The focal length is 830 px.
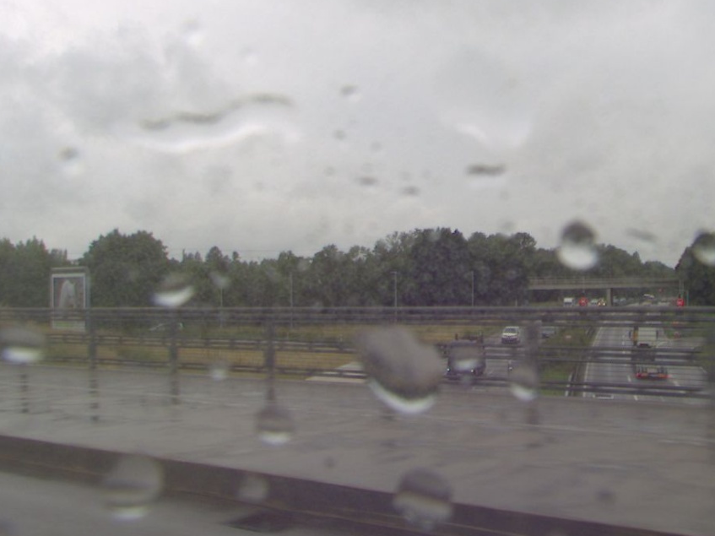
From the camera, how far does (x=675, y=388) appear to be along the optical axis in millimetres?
8768

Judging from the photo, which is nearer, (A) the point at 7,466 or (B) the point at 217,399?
(A) the point at 7,466

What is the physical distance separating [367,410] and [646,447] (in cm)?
342

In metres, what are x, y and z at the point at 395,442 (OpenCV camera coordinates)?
(0.36, 1.51, 7.35)

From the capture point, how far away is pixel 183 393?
36.7ft

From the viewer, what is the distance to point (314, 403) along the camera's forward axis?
32.6 feet

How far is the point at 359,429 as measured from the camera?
26.5ft

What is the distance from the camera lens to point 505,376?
1009cm

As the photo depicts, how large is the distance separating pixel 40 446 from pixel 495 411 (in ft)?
14.9

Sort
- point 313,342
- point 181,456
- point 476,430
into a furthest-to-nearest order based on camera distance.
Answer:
point 313,342 > point 476,430 > point 181,456

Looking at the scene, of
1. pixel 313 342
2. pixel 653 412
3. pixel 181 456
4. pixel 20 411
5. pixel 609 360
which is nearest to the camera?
pixel 181 456

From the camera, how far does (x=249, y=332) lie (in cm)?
1296

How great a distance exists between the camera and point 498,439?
7.23 m

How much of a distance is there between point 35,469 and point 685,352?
6664 mm

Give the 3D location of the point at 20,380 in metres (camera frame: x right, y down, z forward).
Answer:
(-5.24, 1.71, 13.56)

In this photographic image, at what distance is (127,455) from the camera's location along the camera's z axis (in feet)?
24.4

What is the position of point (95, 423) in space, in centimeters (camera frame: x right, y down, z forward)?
(-272, 158, 901)

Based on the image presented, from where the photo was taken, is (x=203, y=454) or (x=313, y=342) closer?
(x=203, y=454)

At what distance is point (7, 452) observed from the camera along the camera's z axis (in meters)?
8.47

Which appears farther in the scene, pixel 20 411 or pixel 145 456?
pixel 20 411

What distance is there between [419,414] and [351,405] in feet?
3.21

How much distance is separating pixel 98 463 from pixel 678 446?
16.7 feet

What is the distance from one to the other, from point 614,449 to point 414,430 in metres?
1.96
